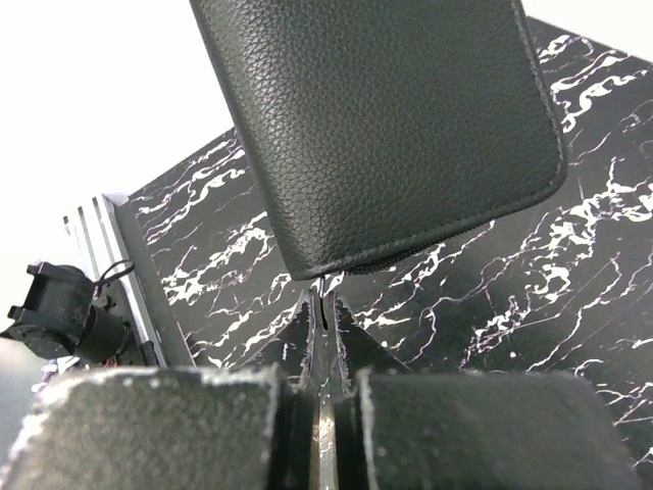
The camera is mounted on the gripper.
Can you tell how far the spot at pixel (157, 340) is from the camera? Use a full sentence.

The depth at the spot at pixel (157, 340) is 51.3 cm.

What depth does the camera see the spot at pixel (498, 135) at? Use a full sentence.

The estimated depth of the spot at pixel (498, 135) from the camera is 13.1 cm.

farther from camera: the spot at pixel (108, 90) than the spot at pixel (613, 305)?

Yep.

Which is further off, the spot at pixel (469, 364) or the spot at pixel (580, 21)? Use a full sentence.

Of the spot at pixel (469, 364) and the spot at pixel (580, 21), the more remote from the camera is the spot at pixel (580, 21).

How far from the spot at pixel (613, 305) is the spot at pixel (469, 364)? Reply in plain English.

Straight-line distance, the spot at pixel (469, 364) to the spot at pixel (613, 305): 15.0 cm.

Tell me how far into the scene the spot at pixel (191, 358) sits, measured from the camera. Use a full sentence.

The spot at pixel (191, 358) has a depth from the camera of 48.4 cm.

